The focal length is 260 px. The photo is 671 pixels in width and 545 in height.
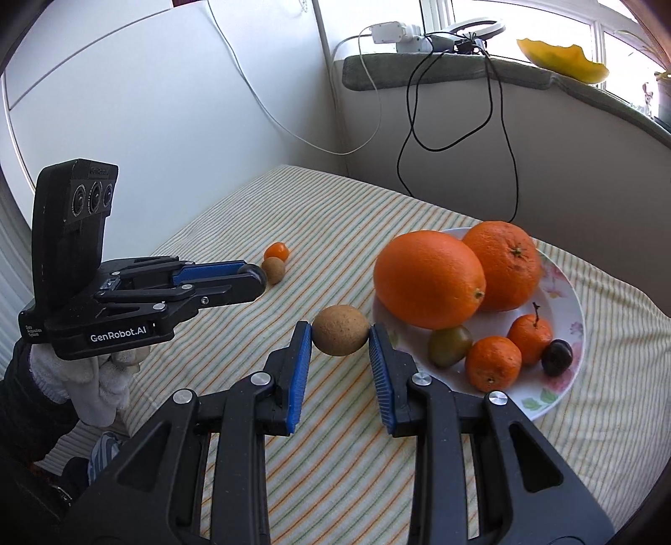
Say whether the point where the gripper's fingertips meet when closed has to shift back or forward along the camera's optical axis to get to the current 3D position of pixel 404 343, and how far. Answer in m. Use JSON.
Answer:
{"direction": "forward", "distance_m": 0.042}

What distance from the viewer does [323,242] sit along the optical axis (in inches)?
11.54

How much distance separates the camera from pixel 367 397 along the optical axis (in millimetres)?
166

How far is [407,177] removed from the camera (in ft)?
1.737

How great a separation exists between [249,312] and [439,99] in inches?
17.69

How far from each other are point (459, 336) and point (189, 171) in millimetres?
449

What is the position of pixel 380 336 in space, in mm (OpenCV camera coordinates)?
(19, 31, 106)

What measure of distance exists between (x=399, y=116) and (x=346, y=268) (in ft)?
1.212

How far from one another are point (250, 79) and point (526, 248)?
0.496 m

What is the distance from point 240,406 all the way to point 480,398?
0.077m

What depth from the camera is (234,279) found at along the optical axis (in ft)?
0.501

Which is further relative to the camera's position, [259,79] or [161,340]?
[259,79]

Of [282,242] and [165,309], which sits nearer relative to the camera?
[165,309]

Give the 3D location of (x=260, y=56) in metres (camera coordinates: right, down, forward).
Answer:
(-0.144, -0.395, 0.351)

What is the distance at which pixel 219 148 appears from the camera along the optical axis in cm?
39.4

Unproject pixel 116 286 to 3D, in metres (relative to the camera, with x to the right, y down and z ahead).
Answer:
(-0.150, 0.015, 0.127)

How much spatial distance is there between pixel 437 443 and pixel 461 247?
11.6 centimetres

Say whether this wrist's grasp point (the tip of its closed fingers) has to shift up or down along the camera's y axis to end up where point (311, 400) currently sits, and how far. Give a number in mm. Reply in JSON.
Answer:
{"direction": "down", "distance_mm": 63}

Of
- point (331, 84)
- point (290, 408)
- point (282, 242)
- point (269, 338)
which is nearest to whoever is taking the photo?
point (290, 408)

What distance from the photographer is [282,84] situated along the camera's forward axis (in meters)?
0.419

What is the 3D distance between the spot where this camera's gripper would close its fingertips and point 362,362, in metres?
0.073

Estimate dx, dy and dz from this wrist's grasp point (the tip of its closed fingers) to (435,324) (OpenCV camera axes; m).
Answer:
(0.058, -0.001, 0.013)

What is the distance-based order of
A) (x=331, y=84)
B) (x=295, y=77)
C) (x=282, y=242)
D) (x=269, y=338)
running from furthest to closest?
(x=331, y=84), (x=295, y=77), (x=282, y=242), (x=269, y=338)

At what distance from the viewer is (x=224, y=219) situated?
38.1cm

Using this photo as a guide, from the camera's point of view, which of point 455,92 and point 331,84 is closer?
point 455,92

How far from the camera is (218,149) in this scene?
0.394 meters

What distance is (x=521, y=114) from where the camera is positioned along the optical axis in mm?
277
